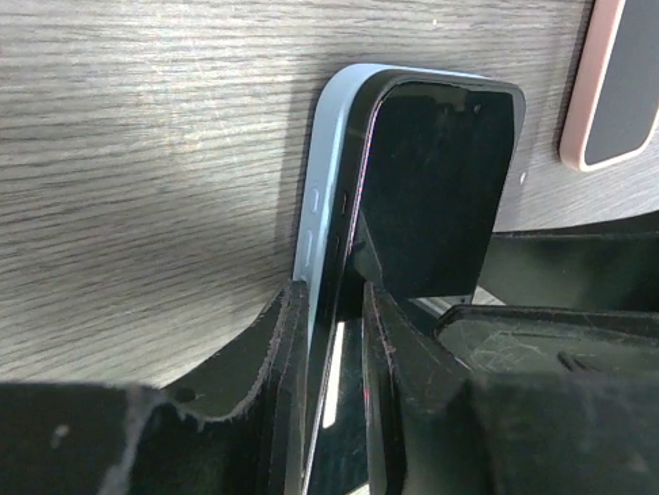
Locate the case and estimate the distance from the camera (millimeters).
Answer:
(324, 174), 134 millimeters

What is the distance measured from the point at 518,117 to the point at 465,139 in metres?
0.027

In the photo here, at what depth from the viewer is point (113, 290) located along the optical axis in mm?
121

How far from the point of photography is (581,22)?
207mm

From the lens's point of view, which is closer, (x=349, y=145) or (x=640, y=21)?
(x=349, y=145)

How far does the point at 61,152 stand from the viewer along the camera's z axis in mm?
102

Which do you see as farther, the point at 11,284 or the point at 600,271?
the point at 600,271

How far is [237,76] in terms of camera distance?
0.392 ft

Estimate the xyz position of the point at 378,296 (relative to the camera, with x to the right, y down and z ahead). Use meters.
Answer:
(0.012, 0.012, 0.128)

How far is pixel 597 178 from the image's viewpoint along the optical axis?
280 millimetres

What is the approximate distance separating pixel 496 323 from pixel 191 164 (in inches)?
3.73

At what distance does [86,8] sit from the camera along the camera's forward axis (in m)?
0.095

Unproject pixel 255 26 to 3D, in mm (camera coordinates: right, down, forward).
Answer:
(-16, -49, 117)

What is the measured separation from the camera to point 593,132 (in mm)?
225

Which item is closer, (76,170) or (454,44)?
(76,170)

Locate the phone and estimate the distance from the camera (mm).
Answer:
[438, 185], 149 mm

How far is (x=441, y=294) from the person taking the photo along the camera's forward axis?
173mm

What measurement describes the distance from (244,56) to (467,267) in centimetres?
10.0

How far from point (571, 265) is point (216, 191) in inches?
5.31
